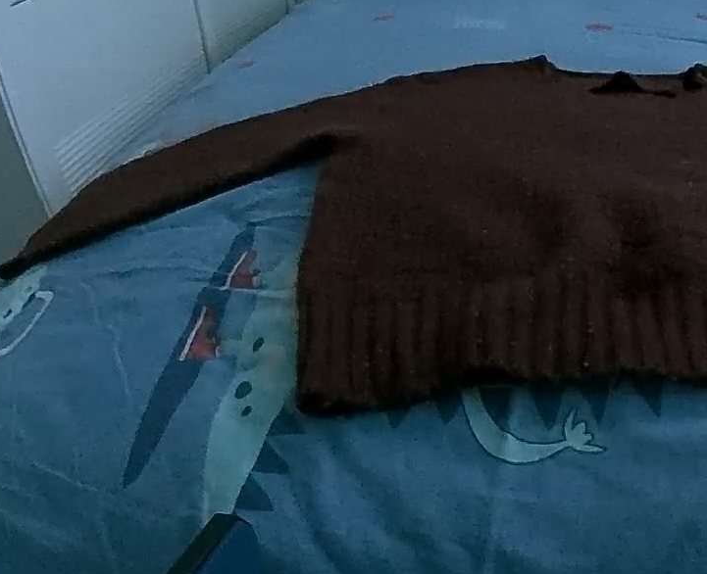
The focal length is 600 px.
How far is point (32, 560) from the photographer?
11.61 inches

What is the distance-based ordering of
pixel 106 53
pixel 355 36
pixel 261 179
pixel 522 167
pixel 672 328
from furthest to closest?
pixel 106 53
pixel 355 36
pixel 261 179
pixel 522 167
pixel 672 328

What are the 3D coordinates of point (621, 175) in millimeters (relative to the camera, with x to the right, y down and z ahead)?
(179, -80, 383)

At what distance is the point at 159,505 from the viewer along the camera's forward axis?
0.293 meters

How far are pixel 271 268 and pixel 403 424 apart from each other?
17.3 centimetres

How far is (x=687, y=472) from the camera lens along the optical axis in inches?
8.84

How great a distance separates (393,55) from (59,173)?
0.690 meters

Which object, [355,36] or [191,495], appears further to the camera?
[355,36]

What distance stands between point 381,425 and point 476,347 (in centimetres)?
6.1

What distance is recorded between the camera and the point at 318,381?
308 mm

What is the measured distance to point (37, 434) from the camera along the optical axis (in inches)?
14.24

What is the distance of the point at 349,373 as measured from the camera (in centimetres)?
30.9

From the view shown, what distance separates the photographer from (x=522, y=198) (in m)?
0.388

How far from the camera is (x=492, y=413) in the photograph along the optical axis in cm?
27.7

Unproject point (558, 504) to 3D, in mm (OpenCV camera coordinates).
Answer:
(84, 93, 235)

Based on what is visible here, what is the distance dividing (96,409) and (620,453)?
30.9 centimetres

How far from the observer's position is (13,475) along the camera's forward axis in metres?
0.340

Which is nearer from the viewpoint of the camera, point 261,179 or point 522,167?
point 522,167

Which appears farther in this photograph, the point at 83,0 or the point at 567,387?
the point at 83,0

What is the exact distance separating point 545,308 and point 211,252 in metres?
0.267

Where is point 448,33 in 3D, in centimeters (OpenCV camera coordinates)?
(12.1, -37.1, 82.9)

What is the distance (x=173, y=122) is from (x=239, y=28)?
1031mm

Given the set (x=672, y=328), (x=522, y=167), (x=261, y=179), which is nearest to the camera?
(x=672, y=328)
